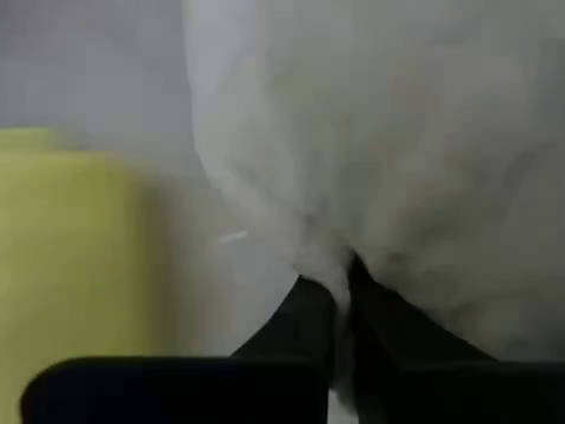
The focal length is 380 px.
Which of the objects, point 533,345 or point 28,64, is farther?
point 28,64

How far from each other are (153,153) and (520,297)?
0.125 m

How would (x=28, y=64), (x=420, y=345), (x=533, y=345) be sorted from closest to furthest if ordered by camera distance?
(x=420, y=345) → (x=533, y=345) → (x=28, y=64)

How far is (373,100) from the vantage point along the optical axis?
0.114 meters

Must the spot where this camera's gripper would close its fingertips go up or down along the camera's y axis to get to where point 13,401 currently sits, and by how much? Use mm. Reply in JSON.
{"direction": "down", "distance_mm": 36}

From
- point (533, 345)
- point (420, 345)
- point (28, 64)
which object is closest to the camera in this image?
point (420, 345)

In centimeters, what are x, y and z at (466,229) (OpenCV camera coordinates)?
(5.3, 0.5, 10.9)

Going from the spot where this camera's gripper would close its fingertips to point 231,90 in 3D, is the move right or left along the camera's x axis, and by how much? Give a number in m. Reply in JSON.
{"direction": "left", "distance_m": 0.031}

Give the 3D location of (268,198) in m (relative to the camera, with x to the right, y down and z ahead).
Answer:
(-0.004, -0.004, 0.123)

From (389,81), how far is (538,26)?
0.042 meters

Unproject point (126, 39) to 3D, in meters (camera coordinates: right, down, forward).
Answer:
(-0.057, -0.063, 0.140)

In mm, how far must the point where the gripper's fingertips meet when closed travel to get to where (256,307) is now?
29

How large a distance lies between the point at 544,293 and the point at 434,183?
0.043 metres

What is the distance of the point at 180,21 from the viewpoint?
0.446ft

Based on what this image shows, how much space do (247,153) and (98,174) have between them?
5.4cm

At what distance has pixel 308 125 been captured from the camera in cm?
11.9

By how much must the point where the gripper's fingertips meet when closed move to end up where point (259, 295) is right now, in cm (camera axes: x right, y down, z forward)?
(-2.1, 0.8, 1.5)

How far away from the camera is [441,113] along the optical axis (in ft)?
0.357

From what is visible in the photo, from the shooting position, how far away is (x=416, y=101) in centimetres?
11.1

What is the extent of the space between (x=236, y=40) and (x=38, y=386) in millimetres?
117

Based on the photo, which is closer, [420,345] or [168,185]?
[420,345]

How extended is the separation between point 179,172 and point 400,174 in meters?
0.074

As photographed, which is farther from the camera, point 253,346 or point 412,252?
point 412,252

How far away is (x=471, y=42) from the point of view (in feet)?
0.353

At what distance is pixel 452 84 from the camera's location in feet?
0.356

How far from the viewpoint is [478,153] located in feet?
0.349

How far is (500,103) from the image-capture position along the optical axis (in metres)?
0.104
